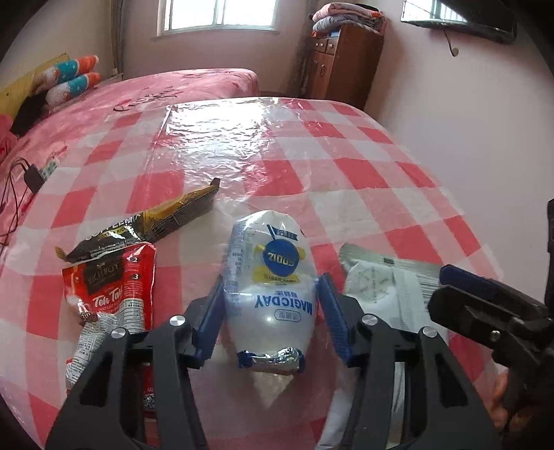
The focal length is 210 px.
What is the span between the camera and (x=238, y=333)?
0.09 metres

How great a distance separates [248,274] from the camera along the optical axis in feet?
0.35

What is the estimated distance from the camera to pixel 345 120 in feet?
1.13

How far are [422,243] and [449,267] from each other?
43 mm

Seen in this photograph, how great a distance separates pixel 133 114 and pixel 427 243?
0.51m

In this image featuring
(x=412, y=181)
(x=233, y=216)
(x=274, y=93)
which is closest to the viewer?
(x=233, y=216)

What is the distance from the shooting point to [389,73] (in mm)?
903

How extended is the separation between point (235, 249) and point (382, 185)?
19.2cm

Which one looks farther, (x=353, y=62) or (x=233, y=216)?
(x=353, y=62)

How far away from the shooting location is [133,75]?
5.714 feet

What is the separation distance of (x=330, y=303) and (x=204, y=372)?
0.255 feet

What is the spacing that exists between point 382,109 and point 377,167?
1.15 metres

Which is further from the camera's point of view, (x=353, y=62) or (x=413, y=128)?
(x=353, y=62)

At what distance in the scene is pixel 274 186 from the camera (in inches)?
7.67

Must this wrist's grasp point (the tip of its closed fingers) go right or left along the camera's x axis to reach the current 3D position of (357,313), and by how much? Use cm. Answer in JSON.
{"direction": "right", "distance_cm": 3.6}

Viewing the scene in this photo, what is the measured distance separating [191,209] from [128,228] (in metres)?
0.05

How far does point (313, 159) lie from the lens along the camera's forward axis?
0.772 feet

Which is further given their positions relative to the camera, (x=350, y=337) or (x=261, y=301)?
(x=261, y=301)

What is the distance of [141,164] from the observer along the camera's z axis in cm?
20.1

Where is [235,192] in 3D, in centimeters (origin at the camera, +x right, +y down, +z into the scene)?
(-3.4, -2.9, 18.4)

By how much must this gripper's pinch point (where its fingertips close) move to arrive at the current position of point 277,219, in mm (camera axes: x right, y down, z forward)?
(3, -39, 2)

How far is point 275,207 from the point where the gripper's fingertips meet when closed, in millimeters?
69

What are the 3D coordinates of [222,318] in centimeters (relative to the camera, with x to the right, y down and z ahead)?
(-2.5, 4.5, 9.6)

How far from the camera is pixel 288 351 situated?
0.09 metres

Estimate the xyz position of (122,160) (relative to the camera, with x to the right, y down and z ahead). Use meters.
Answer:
(-0.187, -0.081, 0.206)

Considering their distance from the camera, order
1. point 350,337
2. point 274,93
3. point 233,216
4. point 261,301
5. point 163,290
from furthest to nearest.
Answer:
1. point 274,93
2. point 233,216
3. point 163,290
4. point 261,301
5. point 350,337

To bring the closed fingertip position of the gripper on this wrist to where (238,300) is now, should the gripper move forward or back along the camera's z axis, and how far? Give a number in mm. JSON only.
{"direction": "back", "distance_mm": 33}
